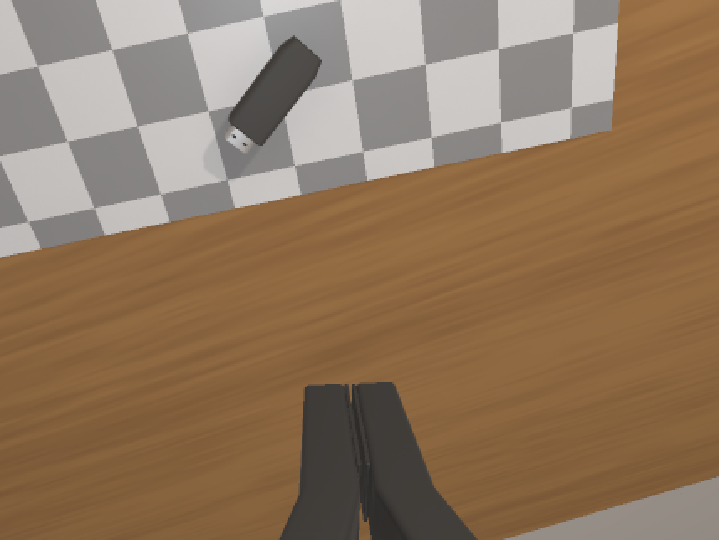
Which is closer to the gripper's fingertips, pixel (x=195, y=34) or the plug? The plug
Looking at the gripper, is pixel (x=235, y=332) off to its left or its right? Left
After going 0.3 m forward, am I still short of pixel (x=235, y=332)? No
